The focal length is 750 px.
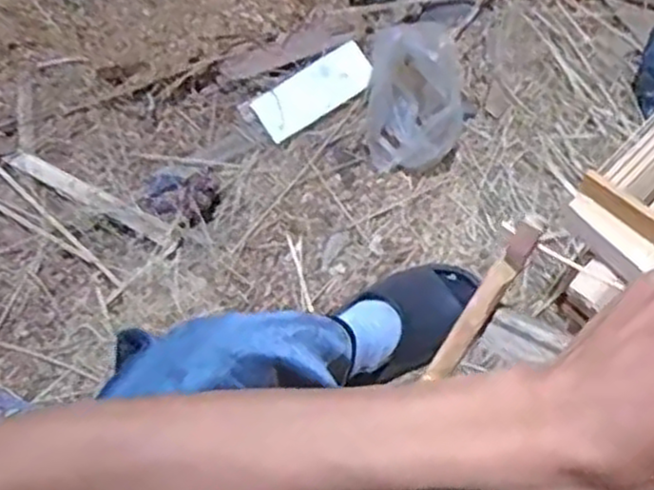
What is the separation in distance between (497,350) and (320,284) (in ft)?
1.870

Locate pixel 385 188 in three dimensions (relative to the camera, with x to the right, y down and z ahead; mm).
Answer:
(73, -69, 919)

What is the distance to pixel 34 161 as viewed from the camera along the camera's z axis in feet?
3.071

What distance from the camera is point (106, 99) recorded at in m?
0.963

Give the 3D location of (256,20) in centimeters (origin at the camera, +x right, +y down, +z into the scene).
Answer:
(-9.1, -29.2, 99.1)

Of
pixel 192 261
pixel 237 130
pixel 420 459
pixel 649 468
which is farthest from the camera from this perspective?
pixel 237 130

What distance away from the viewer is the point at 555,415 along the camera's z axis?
0.256 m

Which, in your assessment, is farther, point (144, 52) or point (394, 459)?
point (144, 52)

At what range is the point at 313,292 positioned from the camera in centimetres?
87.0

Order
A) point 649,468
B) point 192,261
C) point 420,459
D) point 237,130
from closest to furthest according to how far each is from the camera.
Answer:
point 649,468
point 420,459
point 192,261
point 237,130

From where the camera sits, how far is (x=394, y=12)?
971mm

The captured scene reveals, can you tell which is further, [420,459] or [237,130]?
[237,130]

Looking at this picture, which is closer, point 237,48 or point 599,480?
point 599,480

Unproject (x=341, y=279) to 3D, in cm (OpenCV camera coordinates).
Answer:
(1.8, 4.0, 87.4)

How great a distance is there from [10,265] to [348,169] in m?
0.414

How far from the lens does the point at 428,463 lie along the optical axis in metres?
0.266

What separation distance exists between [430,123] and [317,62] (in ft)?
0.628

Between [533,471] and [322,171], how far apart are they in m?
0.707

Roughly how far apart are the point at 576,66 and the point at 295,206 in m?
0.409

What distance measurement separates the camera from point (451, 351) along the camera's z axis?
308 mm

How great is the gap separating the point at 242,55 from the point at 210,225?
0.231 meters

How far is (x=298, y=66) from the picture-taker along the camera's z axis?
3.196ft

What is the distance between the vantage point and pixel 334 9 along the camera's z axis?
994 millimetres
